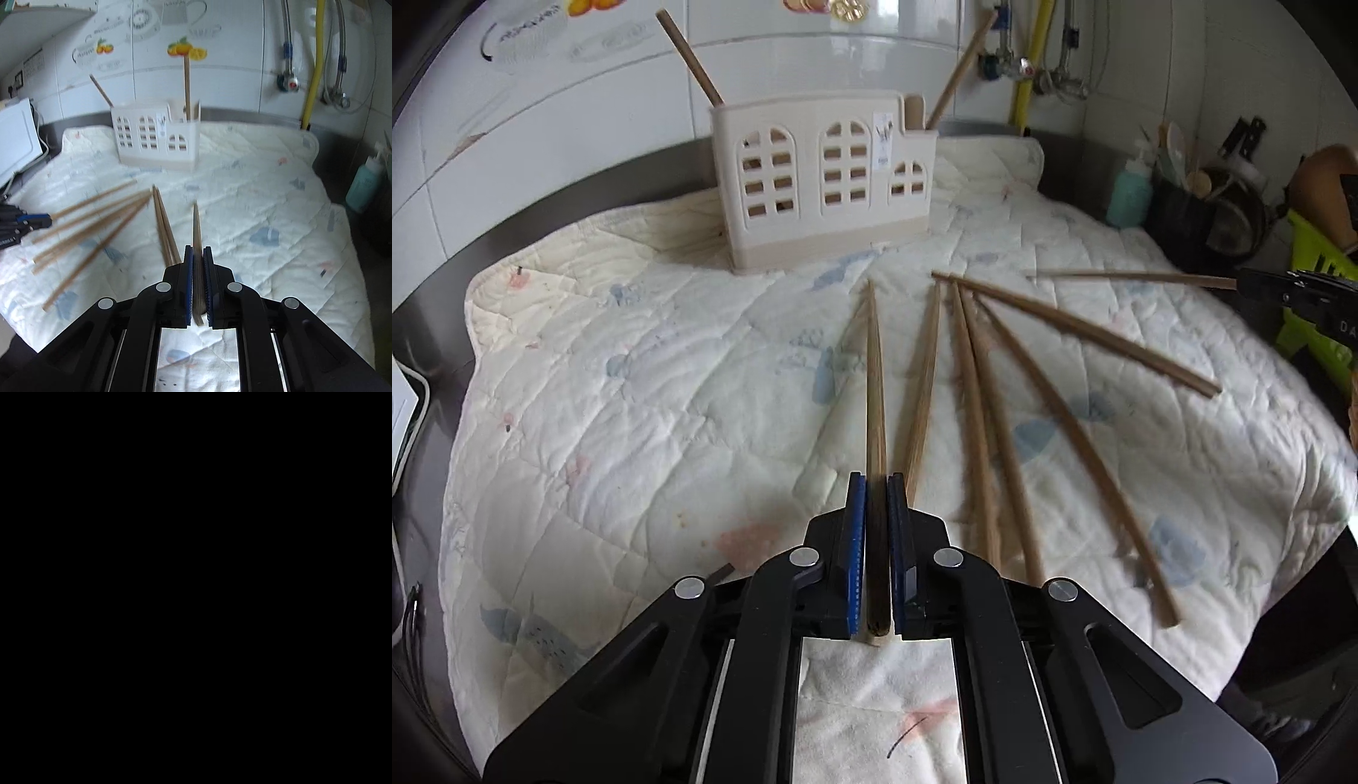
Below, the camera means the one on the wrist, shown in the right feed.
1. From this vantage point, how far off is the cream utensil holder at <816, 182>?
about 25.3cm
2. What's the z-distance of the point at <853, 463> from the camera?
about 16.0cm
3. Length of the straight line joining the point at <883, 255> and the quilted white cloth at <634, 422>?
about 23.5cm
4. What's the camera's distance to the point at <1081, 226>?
about 40.6cm
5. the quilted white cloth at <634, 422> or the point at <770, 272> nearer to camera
the quilted white cloth at <634, 422>
